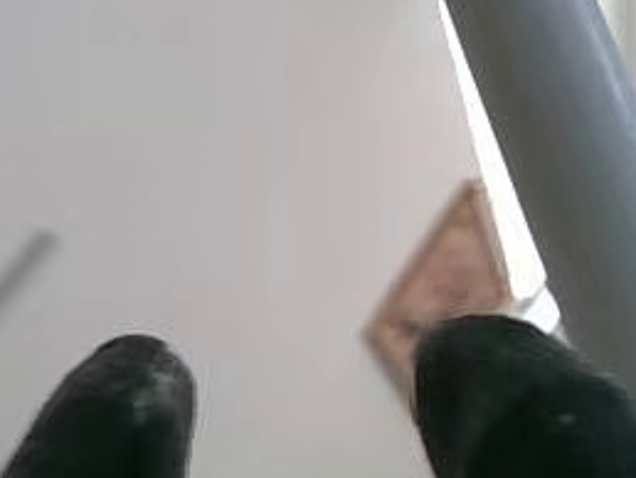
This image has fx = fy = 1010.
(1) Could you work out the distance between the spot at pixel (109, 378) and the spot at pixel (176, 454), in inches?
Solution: 0.3
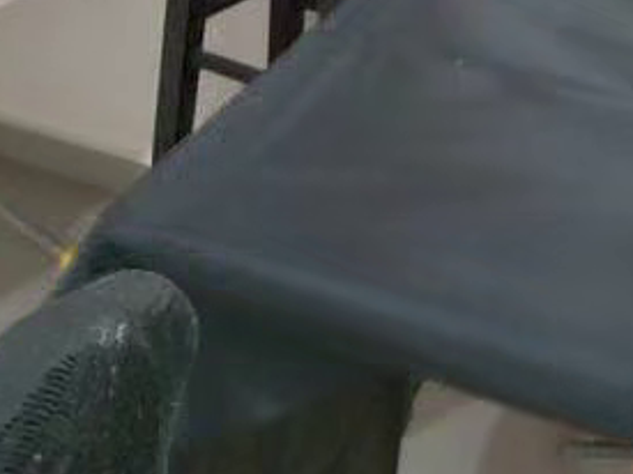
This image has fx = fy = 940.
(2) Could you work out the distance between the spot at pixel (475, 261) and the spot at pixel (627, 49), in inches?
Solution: 6.4
